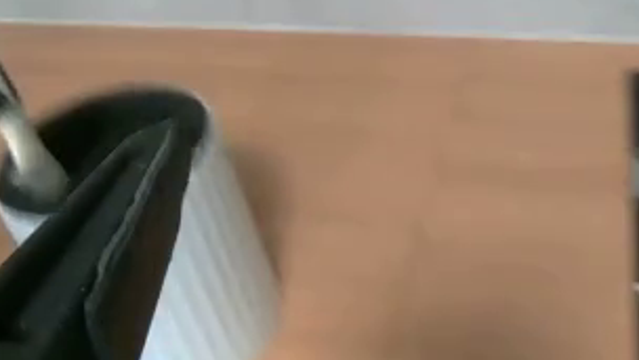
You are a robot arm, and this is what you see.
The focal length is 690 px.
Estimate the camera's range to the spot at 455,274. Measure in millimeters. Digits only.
575

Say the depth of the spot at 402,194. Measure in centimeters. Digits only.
65.4

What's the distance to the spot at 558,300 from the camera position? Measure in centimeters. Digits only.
53.8

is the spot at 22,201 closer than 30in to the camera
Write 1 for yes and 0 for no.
1

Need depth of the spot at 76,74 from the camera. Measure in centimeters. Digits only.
91.2

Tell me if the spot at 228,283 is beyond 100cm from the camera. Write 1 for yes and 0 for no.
0

